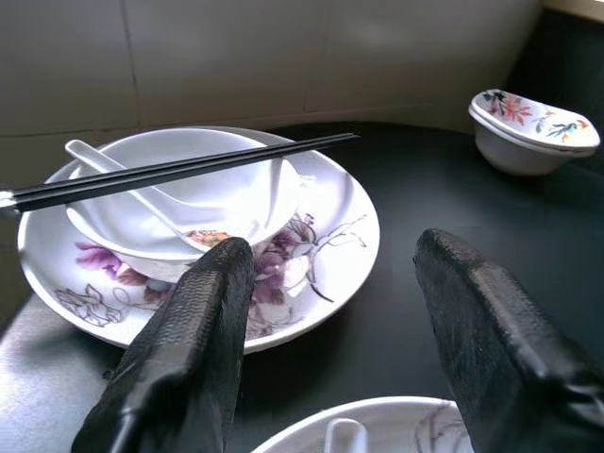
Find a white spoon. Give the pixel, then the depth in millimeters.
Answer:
[157, 205], 244 millimeters

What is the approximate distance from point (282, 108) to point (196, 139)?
0.576 feet

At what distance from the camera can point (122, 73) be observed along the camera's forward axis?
13.02 inches

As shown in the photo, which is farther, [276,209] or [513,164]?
[513,164]

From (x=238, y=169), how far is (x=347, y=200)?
8.4 centimetres

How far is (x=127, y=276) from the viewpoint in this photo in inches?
8.97

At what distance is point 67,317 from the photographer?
0.171 m

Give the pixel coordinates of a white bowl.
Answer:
(222, 202)

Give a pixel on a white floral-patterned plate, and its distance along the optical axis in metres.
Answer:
(330,202), 0.292 metres

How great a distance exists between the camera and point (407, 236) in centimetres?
30.0

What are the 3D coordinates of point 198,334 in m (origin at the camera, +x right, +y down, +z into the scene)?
(-0.016, 0.017, 0.060)

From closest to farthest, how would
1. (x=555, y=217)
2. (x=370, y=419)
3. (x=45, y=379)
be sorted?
1. (x=370, y=419)
2. (x=45, y=379)
3. (x=555, y=217)

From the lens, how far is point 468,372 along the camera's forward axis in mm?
72

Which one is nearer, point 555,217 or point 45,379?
point 45,379

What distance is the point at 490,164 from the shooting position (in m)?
0.429

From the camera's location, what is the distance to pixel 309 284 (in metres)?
0.245

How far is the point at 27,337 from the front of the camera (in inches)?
7.84

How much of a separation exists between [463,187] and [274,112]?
0.713 feet

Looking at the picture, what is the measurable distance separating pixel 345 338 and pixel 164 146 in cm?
17.8

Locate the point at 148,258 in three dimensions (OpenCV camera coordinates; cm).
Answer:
(-7.2, 1.6, 18.0)
